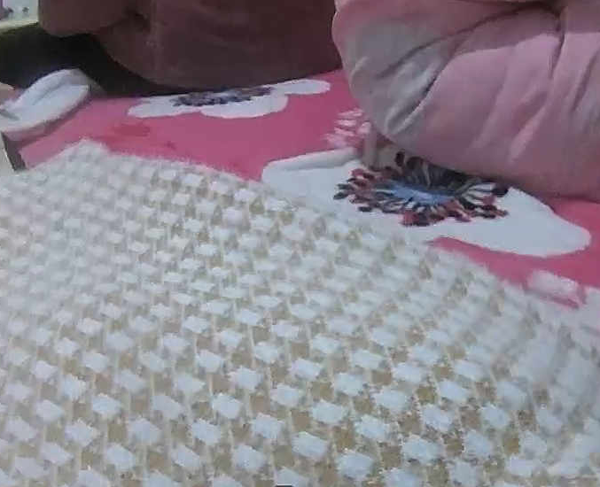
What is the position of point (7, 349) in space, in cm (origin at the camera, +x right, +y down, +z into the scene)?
(-9.5, 3.0, 19.6)

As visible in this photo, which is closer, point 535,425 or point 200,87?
point 535,425

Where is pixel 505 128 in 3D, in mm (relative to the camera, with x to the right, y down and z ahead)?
(133, -79, 419)

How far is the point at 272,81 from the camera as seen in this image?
0.84 m

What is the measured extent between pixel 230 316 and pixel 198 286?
0.02m

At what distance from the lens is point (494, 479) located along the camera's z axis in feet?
0.50

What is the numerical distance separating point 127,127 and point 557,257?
1.503ft

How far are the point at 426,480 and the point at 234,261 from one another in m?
0.11

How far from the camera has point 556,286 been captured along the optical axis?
0.967 ft

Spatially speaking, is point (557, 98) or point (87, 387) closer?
point (87, 387)

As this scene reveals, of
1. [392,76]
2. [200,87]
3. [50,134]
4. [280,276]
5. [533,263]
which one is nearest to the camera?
[280,276]

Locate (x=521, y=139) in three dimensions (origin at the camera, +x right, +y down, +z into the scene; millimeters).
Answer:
(143, -72, 415)

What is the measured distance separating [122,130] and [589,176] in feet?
1.43

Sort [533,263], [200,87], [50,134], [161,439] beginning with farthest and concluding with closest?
[200,87] > [50,134] > [533,263] > [161,439]

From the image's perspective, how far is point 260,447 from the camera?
16.2 centimetres

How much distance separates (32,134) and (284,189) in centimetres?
33.2

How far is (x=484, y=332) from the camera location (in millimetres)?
201

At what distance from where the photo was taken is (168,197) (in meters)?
0.28

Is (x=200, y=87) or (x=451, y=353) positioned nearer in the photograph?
(x=451, y=353)

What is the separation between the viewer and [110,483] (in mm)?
151

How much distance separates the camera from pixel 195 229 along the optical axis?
0.26m

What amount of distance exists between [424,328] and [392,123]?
27.3 cm

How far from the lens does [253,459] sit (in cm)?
15.9
